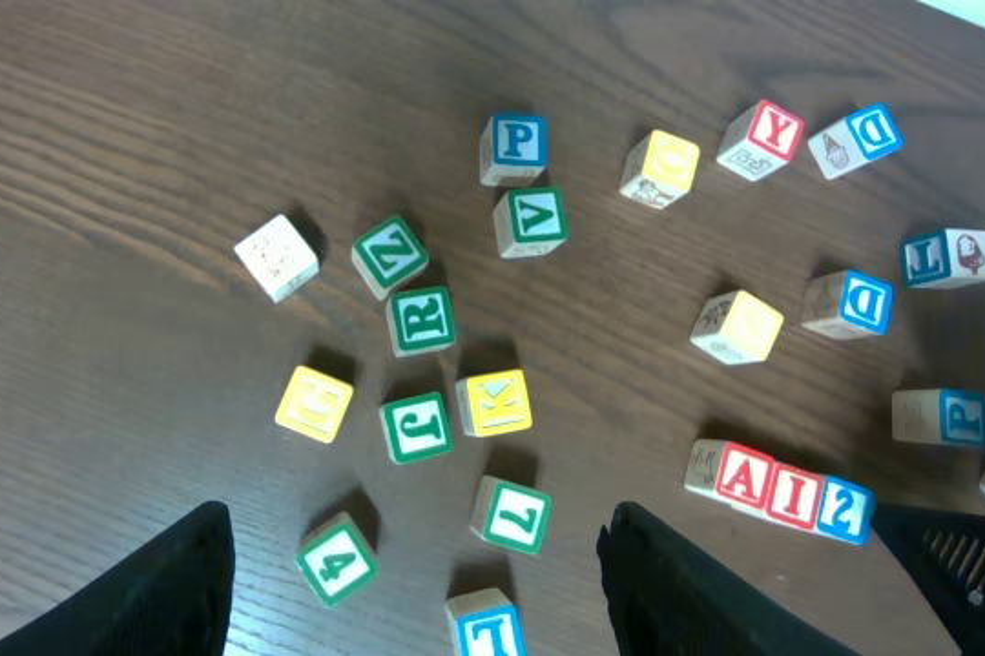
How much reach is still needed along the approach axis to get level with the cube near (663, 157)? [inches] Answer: roughly 10.5 inches
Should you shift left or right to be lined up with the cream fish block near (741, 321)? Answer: right
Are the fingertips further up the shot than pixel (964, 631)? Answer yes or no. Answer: yes
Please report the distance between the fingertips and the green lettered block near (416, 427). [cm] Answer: roughly 19.7 centimeters
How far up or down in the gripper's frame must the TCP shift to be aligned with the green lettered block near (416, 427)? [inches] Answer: 3.9 inches down
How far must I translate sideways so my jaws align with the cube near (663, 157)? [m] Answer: 0.139 meters to the right
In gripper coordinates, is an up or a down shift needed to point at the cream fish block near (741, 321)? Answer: down
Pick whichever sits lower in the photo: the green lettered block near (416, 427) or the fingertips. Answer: the fingertips
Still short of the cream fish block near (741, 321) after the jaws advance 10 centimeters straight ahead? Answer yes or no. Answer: yes
